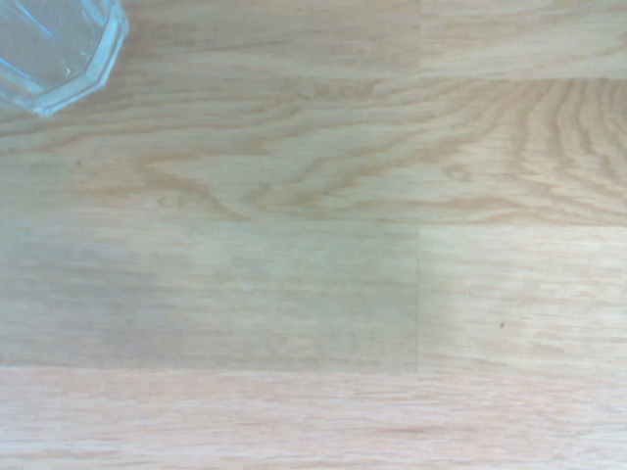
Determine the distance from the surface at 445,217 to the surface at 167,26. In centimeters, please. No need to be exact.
~12 centimeters

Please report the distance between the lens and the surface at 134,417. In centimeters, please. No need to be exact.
~20 centimeters

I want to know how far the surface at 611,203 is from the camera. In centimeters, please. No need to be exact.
~20 centimeters

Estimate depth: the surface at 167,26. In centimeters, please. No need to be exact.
~21 centimeters

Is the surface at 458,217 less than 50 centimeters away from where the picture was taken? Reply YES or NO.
YES

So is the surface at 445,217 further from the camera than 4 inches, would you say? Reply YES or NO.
YES

